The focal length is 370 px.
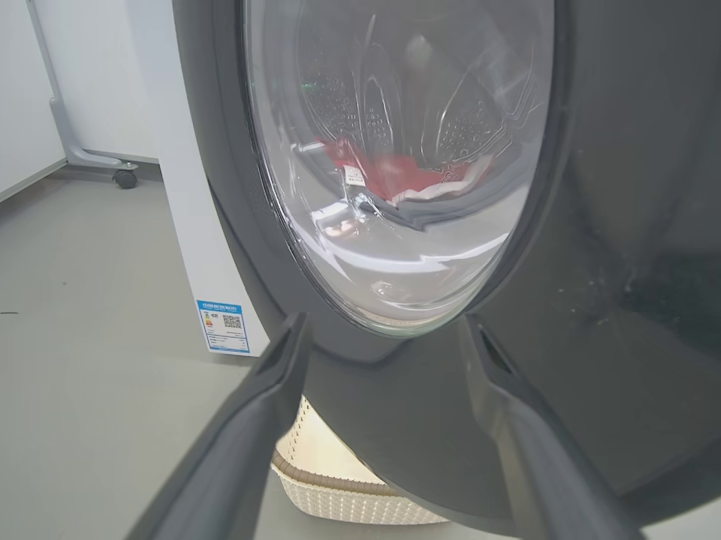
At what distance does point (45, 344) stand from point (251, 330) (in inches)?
12.73

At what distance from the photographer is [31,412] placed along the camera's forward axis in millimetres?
490

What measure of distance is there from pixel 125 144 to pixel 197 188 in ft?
2.246

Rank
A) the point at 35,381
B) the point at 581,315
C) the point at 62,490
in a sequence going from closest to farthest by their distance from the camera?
the point at 581,315 < the point at 62,490 < the point at 35,381

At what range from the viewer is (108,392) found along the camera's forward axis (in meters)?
0.522

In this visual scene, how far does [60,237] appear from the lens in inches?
30.47

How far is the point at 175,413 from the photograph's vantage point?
505mm

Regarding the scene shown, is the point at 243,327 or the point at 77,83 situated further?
the point at 77,83

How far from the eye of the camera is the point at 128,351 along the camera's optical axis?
1.890ft

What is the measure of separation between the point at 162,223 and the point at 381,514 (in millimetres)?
735

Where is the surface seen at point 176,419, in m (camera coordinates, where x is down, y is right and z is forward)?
(0.196, -0.237, 0.499)

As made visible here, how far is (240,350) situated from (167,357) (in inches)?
4.60

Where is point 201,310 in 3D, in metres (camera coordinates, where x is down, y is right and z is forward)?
(0.055, -0.208, 0.507)

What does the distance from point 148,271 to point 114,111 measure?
0.424 meters

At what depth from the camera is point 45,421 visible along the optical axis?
48.3cm

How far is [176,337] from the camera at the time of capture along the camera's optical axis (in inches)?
23.81

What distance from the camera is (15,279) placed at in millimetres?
671

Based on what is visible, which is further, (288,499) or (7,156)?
(7,156)

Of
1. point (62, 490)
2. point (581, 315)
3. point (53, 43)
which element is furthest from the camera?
point (53, 43)

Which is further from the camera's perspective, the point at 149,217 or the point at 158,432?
the point at 149,217

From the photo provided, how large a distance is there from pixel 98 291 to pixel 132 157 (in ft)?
1.381

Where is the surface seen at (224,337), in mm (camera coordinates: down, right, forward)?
(95, -189, 536)

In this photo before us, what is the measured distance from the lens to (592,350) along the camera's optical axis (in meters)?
0.112
